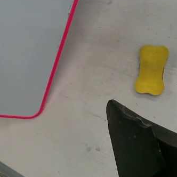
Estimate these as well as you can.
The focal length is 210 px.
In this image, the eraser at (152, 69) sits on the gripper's right.
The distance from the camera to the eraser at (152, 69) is 0.30 m.
